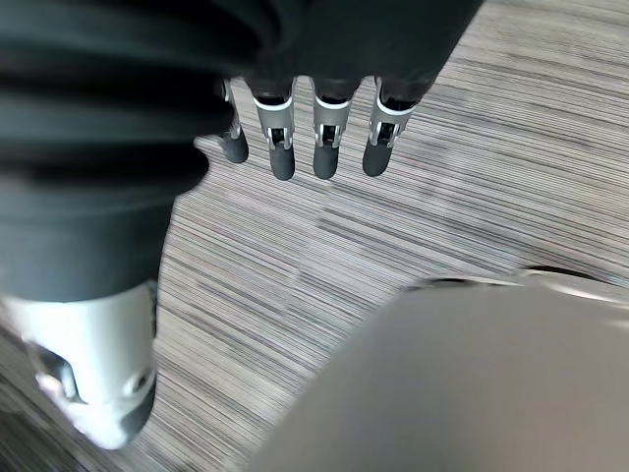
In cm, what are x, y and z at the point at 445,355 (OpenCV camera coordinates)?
(6.9, 5.4, 14.8)

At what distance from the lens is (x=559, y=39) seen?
529mm

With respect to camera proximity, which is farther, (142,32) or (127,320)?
(127,320)

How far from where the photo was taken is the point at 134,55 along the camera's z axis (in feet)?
0.135

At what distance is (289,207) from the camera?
67.8 centimetres

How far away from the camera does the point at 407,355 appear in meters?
0.149

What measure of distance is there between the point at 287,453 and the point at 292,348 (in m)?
0.511

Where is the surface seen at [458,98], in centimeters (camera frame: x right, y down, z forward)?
(29.4, -28.6, 57.5)

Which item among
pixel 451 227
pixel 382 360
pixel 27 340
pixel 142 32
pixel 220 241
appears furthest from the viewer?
pixel 220 241

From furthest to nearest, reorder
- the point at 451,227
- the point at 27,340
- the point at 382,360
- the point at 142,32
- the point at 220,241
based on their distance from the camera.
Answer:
the point at 220,241 > the point at 451,227 > the point at 382,360 > the point at 27,340 > the point at 142,32

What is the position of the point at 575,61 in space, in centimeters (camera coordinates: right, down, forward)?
(47.9, -33.0, 51.9)

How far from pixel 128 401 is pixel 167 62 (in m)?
0.074

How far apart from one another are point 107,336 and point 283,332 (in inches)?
23.19

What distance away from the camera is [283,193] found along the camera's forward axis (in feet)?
2.257

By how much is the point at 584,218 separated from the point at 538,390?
0.520 m

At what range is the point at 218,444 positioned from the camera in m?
0.646

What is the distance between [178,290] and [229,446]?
1.202 ft

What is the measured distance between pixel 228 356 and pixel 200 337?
0.086m

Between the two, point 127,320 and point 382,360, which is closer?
point 127,320

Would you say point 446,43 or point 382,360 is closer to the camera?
point 446,43

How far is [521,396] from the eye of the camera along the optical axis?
12.6cm

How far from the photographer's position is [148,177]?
0.170 ft

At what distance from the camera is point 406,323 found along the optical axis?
0.556ft
